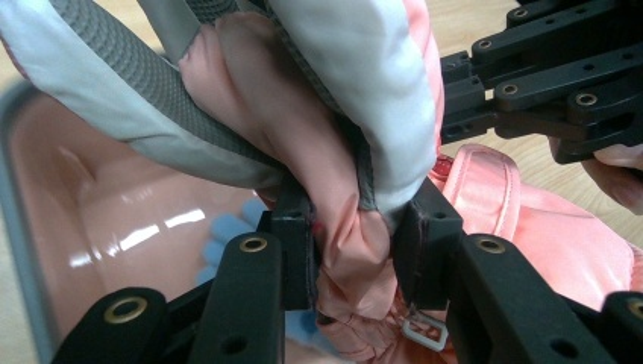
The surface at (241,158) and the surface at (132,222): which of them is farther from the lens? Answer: the surface at (132,222)
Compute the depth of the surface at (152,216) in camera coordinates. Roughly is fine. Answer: 0.23 meters
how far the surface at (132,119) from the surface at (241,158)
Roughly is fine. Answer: 0.03 meters
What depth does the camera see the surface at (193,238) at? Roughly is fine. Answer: 0.23 meters
